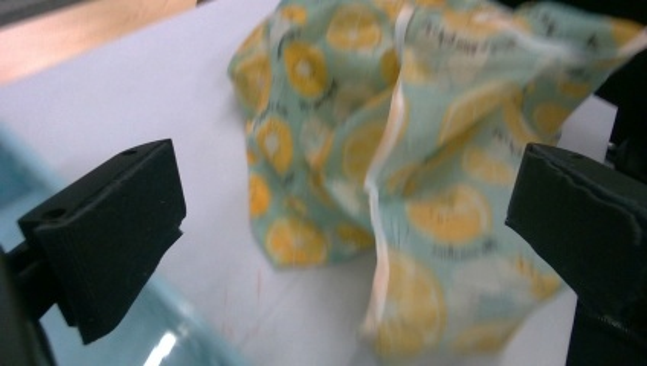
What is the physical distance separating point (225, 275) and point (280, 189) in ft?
0.255

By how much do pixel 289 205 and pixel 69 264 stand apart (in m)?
0.216

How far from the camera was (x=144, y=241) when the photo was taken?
7.0cm

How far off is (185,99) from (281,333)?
223 mm

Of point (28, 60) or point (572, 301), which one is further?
point (28, 60)

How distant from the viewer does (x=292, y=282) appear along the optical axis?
0.243 metres

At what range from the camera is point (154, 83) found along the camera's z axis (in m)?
0.311

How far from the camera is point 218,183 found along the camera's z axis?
0.271 metres

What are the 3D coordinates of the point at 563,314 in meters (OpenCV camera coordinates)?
(0.201, 0.110, 0.275)

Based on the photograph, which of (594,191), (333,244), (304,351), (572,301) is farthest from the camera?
(572,301)

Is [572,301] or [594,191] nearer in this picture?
[594,191]

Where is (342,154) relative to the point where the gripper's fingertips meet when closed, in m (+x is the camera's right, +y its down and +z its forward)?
(0.008, -0.014, 0.116)

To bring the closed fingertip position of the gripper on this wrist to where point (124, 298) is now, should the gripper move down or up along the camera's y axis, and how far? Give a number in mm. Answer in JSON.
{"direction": "down", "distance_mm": 27}

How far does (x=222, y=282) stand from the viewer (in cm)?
23.3

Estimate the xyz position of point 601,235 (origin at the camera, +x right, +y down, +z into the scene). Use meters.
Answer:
(0.053, 0.010, 0.062)

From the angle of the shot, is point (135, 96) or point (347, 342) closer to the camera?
point (347, 342)

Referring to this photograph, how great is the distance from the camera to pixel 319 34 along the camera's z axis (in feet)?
0.781

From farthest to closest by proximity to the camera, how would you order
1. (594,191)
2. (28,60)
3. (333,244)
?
(28,60)
(333,244)
(594,191)

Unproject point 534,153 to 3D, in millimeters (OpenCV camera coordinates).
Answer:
(50, -7, 78)

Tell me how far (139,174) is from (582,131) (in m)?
0.509

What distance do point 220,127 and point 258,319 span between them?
0.171m

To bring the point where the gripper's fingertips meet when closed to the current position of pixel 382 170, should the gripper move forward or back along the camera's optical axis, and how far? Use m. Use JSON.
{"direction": "forward", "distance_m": 0.083}

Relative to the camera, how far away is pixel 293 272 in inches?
9.75

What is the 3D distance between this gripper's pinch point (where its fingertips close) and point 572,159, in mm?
62

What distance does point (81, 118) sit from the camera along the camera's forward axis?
277 millimetres

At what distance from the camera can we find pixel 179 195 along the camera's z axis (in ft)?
0.272
